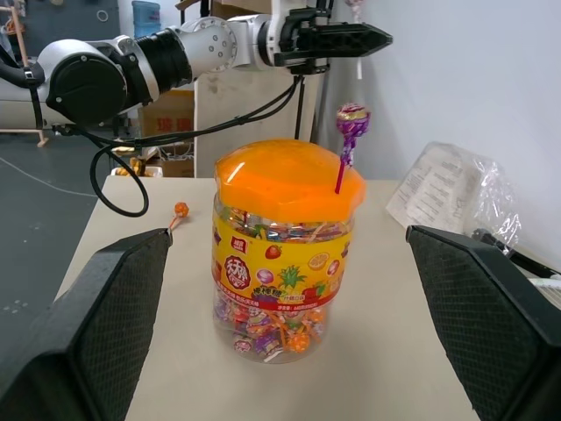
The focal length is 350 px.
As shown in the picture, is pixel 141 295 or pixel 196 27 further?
pixel 196 27

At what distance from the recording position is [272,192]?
0.267 metres

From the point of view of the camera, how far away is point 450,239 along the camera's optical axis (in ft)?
0.277

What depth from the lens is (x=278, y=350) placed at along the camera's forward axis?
0.336m

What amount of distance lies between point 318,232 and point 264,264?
0.052m

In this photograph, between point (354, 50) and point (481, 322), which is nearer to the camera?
point (481, 322)

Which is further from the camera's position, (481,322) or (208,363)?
(208,363)

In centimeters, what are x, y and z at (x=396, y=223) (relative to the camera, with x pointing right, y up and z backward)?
(22.6, -2.4, -64.7)

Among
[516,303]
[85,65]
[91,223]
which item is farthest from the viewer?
[91,223]

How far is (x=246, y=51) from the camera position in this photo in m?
0.391

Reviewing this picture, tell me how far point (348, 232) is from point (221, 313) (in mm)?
153

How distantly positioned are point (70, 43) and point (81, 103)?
5.1 centimetres

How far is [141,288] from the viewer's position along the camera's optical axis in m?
0.079

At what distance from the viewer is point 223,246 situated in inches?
11.88

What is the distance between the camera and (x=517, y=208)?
61.6cm

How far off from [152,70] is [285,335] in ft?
0.943

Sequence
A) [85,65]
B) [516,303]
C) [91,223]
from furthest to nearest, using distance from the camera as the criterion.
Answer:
1. [91,223]
2. [85,65]
3. [516,303]

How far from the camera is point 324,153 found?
324 millimetres

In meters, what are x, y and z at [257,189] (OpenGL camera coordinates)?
(-0.015, 0.017, -0.270)

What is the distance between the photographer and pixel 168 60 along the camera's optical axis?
34.4 centimetres

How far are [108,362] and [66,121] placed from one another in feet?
1.009

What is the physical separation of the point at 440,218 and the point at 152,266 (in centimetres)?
58.7

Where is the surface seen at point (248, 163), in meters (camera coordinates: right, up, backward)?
(-0.023, 0.040, -0.294)
